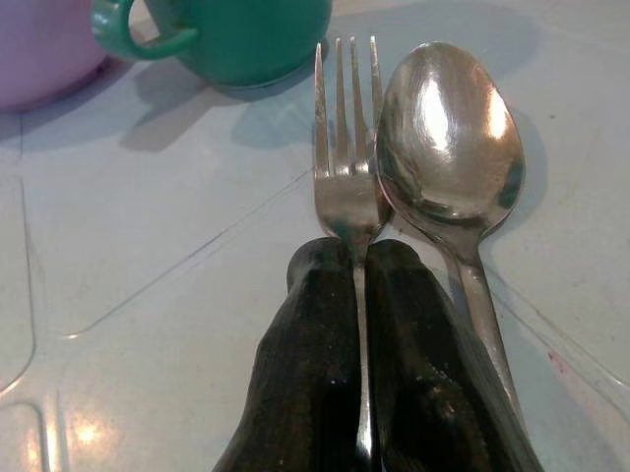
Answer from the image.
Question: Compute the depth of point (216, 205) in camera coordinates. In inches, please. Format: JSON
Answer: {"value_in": 5.2}

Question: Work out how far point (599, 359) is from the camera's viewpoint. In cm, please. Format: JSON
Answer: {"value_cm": 8.8}

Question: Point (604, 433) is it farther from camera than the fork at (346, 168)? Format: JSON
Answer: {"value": false}

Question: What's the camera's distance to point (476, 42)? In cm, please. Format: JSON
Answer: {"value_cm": 16.2}

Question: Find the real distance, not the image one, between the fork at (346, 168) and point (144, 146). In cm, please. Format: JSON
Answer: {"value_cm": 8.6}

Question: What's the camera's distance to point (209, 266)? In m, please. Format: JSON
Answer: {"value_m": 0.118}

